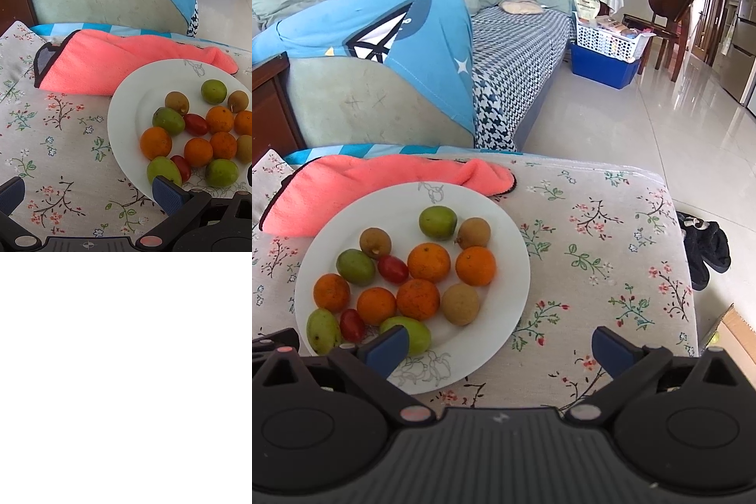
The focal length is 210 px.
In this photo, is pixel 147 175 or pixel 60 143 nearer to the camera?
pixel 147 175

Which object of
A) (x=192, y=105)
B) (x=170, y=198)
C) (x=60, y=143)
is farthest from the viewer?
(x=192, y=105)

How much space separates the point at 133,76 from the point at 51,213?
7.22 inches

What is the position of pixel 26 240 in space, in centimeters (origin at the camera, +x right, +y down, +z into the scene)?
(-3.0, 3.7, 5.5)

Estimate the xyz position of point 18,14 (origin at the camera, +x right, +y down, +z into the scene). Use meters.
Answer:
(-0.196, -0.214, 0.329)

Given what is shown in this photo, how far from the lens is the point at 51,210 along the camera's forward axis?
0.188 metres

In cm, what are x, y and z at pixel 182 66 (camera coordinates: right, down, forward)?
(8.0, -8.1, 28.0)

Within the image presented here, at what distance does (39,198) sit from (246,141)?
224 mm

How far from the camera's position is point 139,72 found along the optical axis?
26.7cm

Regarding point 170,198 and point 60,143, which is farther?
point 60,143

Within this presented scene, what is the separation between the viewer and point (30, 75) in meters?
0.296

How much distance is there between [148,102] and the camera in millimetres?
252

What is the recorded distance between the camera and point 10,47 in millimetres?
297

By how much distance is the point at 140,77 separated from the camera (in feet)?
0.866

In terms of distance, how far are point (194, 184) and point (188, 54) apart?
0.611 ft

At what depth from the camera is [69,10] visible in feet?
1.232

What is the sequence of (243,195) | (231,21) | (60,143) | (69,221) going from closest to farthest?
1. (243,195)
2. (69,221)
3. (60,143)
4. (231,21)

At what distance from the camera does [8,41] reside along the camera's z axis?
29.6 cm

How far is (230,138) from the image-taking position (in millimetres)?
204

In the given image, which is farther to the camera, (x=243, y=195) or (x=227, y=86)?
(x=227, y=86)

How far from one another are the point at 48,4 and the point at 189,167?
1.307 feet

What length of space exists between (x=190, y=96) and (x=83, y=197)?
0.575ft

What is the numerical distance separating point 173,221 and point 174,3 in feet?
1.152
